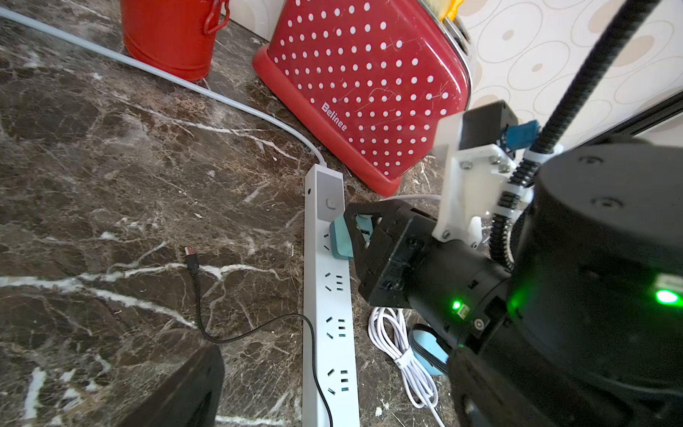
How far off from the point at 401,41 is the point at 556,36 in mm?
440

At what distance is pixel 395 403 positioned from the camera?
0.284m

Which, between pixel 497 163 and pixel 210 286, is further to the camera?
pixel 210 286

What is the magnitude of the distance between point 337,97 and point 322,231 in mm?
168

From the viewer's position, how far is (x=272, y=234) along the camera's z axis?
0.285 m

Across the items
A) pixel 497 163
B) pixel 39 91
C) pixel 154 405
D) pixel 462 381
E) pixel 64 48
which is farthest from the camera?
pixel 64 48

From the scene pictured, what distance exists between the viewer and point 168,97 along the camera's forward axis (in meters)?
0.284

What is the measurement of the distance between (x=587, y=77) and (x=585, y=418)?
0.135 meters

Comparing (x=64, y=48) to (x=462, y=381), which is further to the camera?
(x=64, y=48)

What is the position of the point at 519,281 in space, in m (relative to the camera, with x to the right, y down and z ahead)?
(0.070, 0.025, 0.103)

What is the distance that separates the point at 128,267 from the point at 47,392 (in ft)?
0.269

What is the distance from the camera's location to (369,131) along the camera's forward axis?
0.345 metres

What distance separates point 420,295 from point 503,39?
0.567 m

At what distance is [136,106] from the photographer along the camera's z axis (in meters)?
0.259

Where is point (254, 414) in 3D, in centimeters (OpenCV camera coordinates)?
(-7.3, 15.7, 20.8)

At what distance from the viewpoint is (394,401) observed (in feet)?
0.932

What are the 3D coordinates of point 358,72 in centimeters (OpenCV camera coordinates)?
(2.0, -15.7, 30.6)

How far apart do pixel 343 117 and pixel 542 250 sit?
0.298 metres

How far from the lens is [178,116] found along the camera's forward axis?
0.920 feet

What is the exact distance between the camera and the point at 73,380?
161 millimetres

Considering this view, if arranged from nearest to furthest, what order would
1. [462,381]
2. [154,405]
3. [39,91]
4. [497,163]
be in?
1. [154,405]
2. [462,381]
3. [497,163]
4. [39,91]

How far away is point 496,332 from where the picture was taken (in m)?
0.129

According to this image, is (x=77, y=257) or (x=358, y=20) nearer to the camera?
(x=77, y=257)
